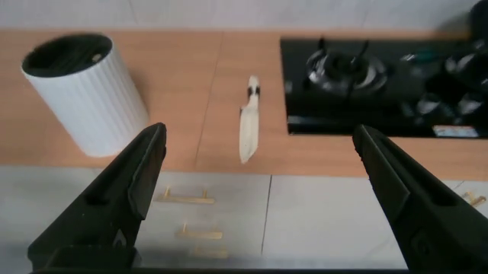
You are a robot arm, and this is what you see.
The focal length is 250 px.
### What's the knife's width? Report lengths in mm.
43mm.

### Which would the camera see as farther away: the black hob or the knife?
The black hob.

